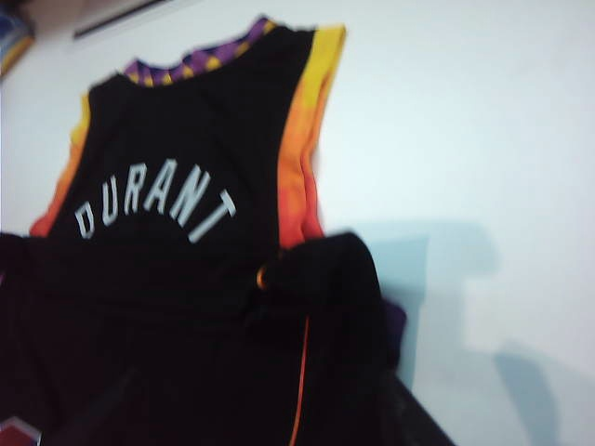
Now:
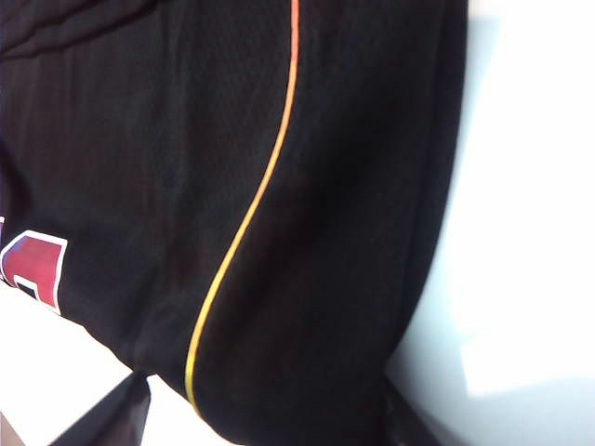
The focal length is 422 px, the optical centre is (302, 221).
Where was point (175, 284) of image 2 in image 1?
out of view
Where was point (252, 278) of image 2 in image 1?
out of view
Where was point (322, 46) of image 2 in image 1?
[325, 428]
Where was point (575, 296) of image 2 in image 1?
out of view
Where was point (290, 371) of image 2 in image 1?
out of view
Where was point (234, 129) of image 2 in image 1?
out of view
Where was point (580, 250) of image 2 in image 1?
out of view
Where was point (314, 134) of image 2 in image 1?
out of view
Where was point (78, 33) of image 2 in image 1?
[155, 326]
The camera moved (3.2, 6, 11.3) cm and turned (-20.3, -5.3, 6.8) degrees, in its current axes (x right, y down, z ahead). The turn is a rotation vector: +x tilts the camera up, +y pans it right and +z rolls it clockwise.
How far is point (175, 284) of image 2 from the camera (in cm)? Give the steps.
Same point in image 1: out of view, so can't triangulate
Estimated depth ≈ 14.6 cm
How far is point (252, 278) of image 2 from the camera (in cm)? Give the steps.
Same point in image 1: out of view, so can't triangulate
Estimated depth ≈ 11.2 cm
